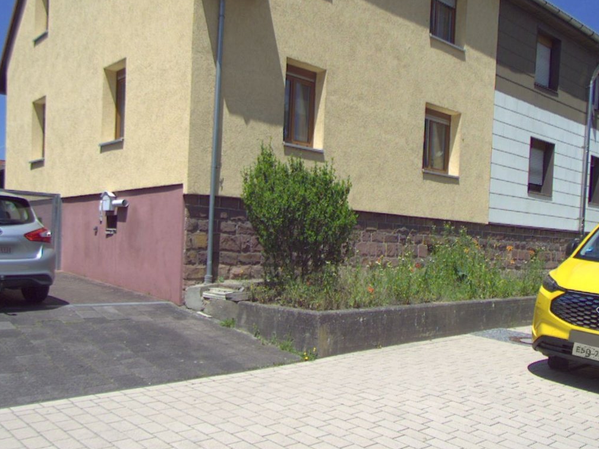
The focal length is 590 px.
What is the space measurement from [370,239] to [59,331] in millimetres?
6661

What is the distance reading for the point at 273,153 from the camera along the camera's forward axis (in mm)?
10044

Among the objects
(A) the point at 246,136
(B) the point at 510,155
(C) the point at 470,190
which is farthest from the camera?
(B) the point at 510,155

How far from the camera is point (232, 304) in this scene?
8.38 m

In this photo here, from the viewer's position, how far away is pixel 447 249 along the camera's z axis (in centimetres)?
1207

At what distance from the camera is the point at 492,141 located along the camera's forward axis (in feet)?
48.2

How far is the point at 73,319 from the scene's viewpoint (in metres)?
7.35

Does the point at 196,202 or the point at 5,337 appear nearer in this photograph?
the point at 5,337

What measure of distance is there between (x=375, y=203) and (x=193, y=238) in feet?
13.9

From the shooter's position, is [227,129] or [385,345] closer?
[385,345]

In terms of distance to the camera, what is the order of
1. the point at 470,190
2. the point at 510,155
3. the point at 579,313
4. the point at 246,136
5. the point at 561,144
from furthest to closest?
the point at 561,144
the point at 510,155
the point at 470,190
the point at 246,136
the point at 579,313

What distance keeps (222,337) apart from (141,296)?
96.6 inches

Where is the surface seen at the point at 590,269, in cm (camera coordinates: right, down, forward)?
(312, 47, 647)

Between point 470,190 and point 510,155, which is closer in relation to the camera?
point 470,190

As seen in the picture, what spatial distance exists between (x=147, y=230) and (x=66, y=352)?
12.9 ft

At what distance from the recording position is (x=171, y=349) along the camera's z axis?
669 cm

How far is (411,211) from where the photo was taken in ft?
41.3

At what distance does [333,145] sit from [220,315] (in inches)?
159

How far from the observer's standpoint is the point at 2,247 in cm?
721

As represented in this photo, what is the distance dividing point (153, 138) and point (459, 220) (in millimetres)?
7522

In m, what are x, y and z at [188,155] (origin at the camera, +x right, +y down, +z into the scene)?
(-1.70, -1.00, 8.95)

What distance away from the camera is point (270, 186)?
817 cm

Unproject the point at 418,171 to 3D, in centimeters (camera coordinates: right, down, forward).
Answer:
(252, -107, 1277)
